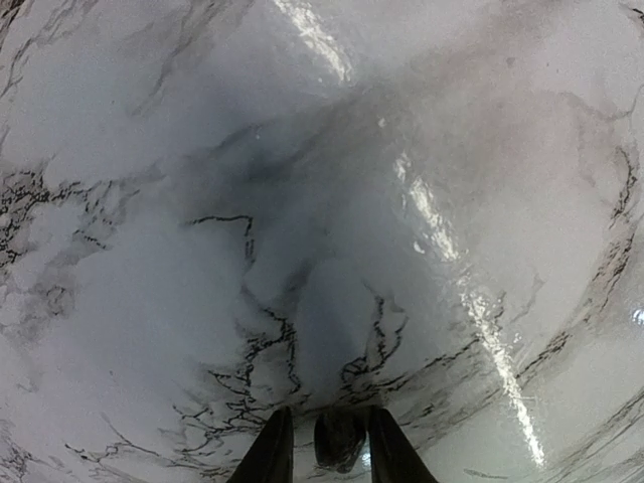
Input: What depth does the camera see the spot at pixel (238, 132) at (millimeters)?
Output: Around 66 mm
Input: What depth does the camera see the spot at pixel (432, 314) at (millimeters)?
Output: Around 80 mm
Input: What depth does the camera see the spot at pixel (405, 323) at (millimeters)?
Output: Around 81 mm
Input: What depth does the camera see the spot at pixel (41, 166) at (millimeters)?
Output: Around 68 mm
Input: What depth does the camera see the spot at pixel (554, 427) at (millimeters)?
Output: Around 98 mm
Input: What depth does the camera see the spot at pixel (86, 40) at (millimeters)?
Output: Around 57 mm
